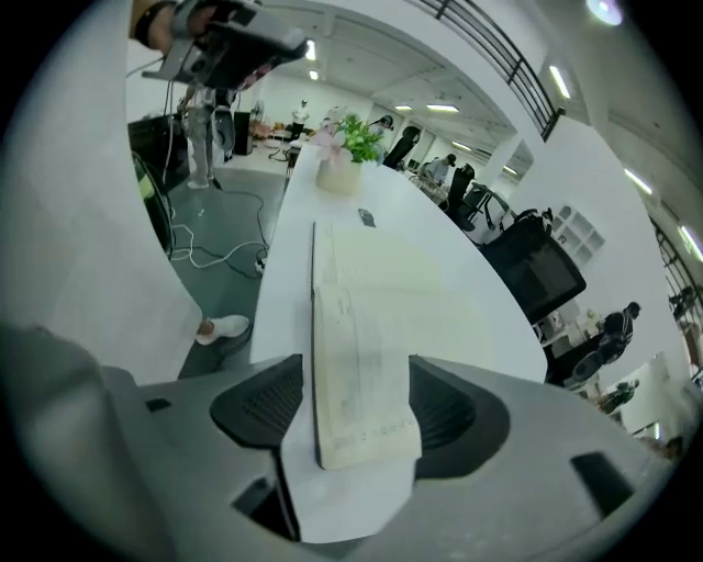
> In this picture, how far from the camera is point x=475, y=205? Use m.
The camera is 2.215 m from point x=475, y=205.
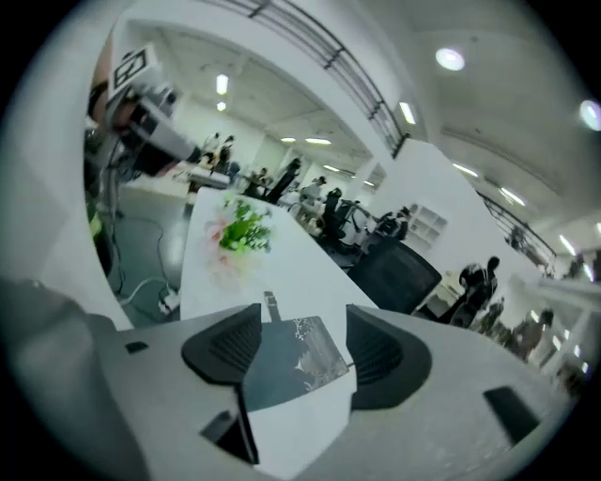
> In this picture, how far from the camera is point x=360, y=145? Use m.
The camera is 2.840 m from point x=360, y=145.
